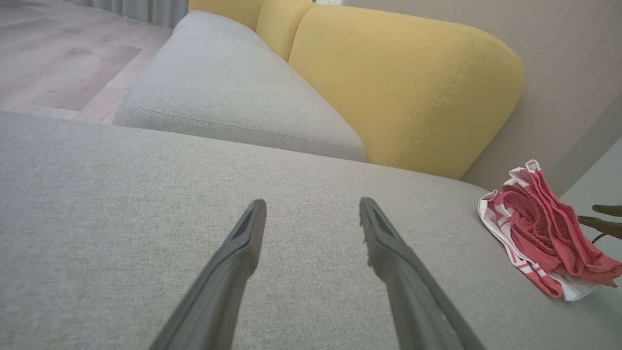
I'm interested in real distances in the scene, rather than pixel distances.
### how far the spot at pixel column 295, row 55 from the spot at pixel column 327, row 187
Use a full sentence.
The spot at pixel column 327, row 187 lies at a distance from the spot at pixel column 295, row 55 of about 1.263 m.

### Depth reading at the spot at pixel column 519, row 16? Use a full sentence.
The distance from the camera to the spot at pixel column 519, row 16 is 0.647 m.

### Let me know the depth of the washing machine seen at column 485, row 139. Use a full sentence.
No washing machine in view, so I can't say.

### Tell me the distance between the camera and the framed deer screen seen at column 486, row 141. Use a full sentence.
I can't find the framed deer screen in this picture.

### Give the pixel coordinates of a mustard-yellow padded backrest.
column 403, row 87

